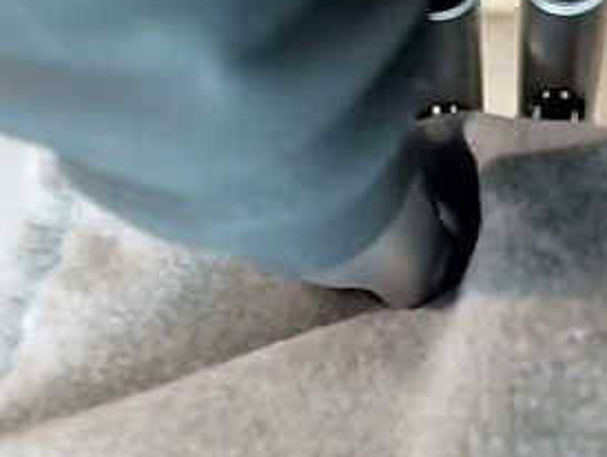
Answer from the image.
Pixel [149, 278] is it farther from camera than pixel [302, 100]? Yes.
I want to know how far pixel [209, 336] is from the camera. Use m. 0.097 m.
Straight-line distance, pixel [302, 100] to pixel [136, 247]? Use m. 0.048 m.
What's the distance from my viewpoint to pixel [136, 247]? Use m. 0.102 m.
